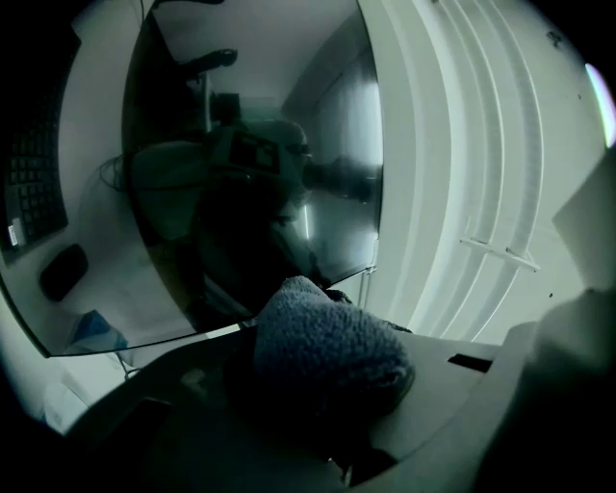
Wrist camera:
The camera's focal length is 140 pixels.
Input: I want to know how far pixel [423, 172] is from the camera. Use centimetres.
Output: 57.9 centimetres
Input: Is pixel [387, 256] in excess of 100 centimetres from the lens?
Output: no
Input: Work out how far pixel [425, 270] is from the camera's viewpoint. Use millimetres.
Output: 735 millimetres
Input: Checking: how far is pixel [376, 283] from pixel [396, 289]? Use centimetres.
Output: 13.5 centimetres
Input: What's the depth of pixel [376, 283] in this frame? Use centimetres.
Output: 85.1 centimetres
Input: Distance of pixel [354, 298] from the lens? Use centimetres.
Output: 92.7 centimetres
